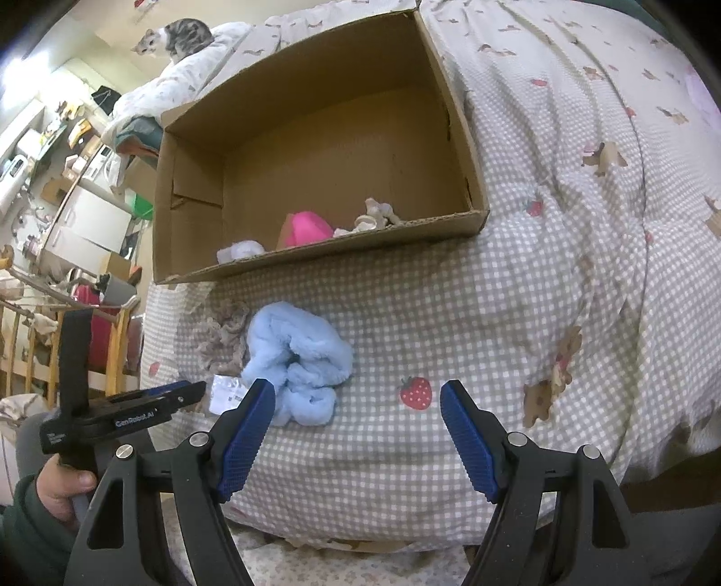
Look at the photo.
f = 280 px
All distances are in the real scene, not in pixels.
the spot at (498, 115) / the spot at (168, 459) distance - 37 centimeters
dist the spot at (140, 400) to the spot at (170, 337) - 17 centimeters
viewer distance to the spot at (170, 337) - 31 centimeters
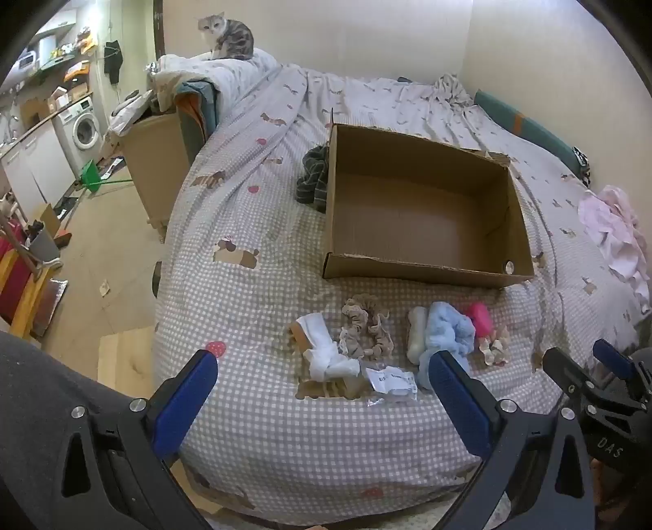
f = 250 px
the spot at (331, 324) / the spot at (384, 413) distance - 11 centimeters
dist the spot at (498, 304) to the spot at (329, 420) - 27 centimeters
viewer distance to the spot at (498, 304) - 29 centimeters
